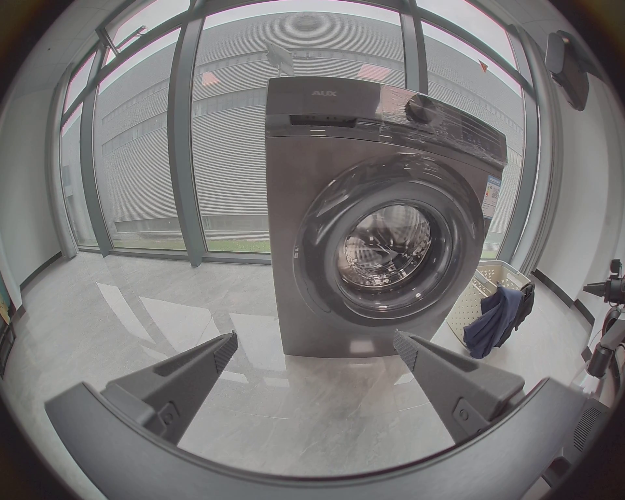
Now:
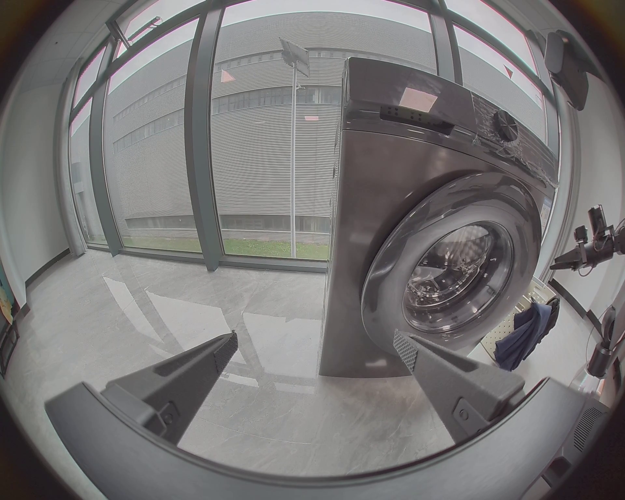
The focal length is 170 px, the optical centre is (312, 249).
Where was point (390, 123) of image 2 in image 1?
[301, 128]
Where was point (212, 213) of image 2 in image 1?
[194, 213]
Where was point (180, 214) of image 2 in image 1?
[168, 216]
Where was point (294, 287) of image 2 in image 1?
[270, 278]
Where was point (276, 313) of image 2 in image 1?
[251, 302]
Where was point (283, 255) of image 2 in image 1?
[261, 249]
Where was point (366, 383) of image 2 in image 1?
[329, 364]
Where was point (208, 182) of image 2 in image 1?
[190, 183]
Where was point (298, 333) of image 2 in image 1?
[270, 319]
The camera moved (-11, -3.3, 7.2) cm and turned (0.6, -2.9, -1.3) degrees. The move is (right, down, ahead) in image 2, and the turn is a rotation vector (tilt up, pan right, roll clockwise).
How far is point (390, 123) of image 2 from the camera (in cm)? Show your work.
In image 1: (301, 128)
Lens distortion: too large to triangulate
Depth by eye ~ 19.0 cm
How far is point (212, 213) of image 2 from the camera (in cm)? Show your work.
In image 1: (194, 213)
Lens distortion: too large to triangulate
Depth by eye ~ 102.6 cm
